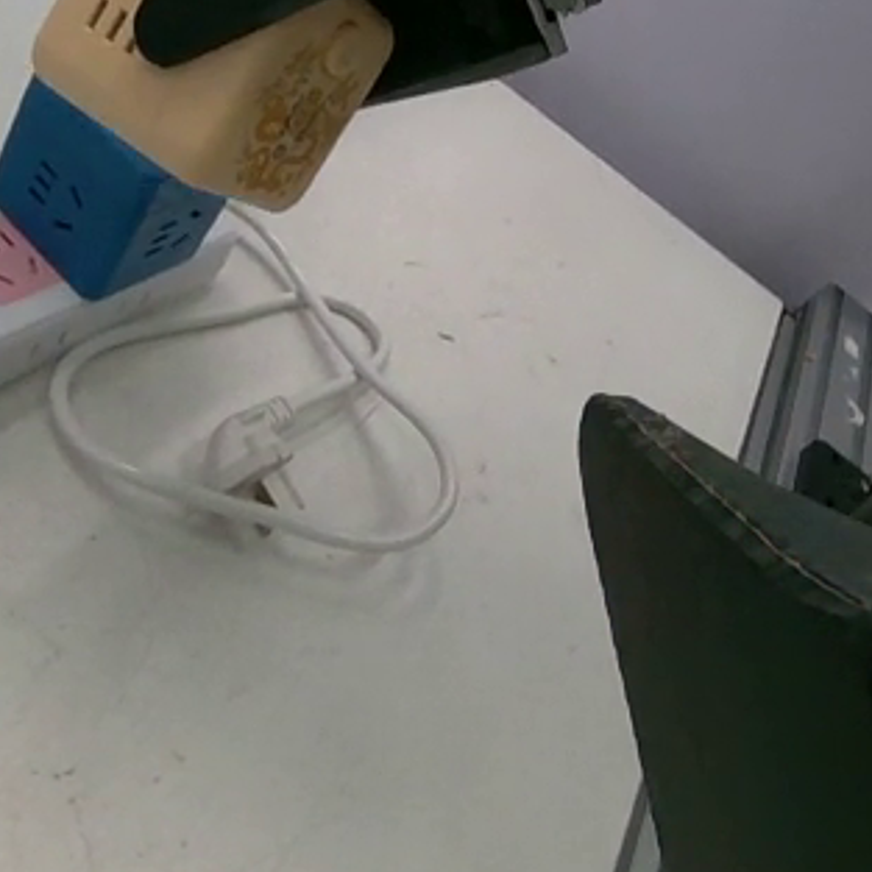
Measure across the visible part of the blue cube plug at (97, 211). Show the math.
True size ≈ 7.1 cm
Edge pixels: (3, 151), (176, 262)
Size in pixels = √((176 - 3)² + (262 - 151)²) = 206 px
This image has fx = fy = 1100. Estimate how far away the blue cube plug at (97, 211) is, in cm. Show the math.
Depth = focal length × true size / size in pixels = 1100 × 7.1 / 206 = 37.9 cm
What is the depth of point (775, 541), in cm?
9.1
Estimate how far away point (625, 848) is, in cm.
36.2
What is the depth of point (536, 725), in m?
0.38
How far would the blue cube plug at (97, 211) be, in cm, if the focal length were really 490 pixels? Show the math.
Depth = focal length × true size / size in pixels = 490 × 7.1 / 206 = 16.9 cm
